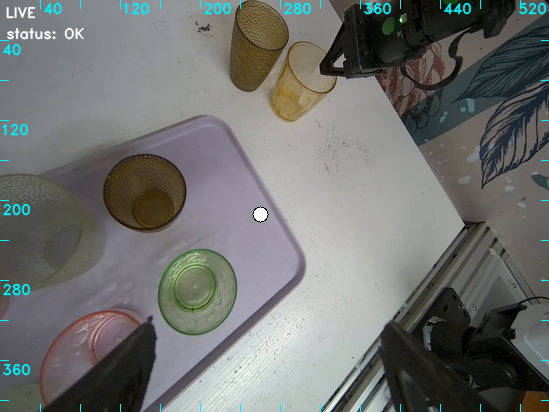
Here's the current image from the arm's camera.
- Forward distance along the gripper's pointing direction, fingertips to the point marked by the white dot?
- 24.2cm.
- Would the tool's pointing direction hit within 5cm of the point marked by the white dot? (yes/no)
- No.
